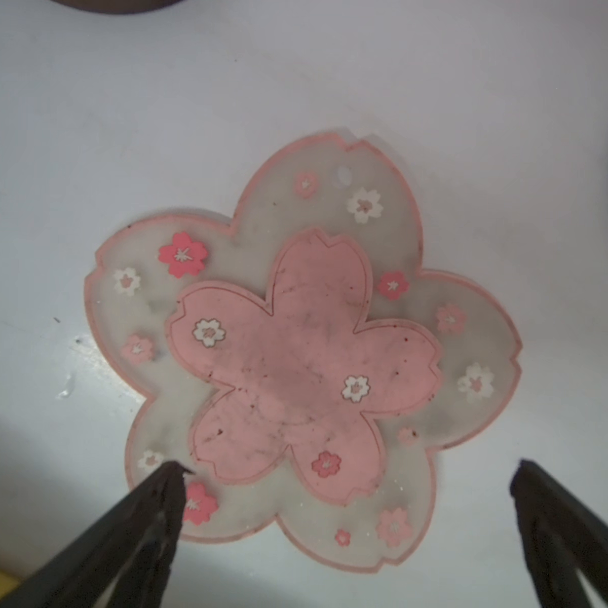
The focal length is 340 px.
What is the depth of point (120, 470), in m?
0.132
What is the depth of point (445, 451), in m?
0.136
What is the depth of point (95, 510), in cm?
13.5
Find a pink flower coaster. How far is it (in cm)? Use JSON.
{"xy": [303, 357], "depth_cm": 12.5}
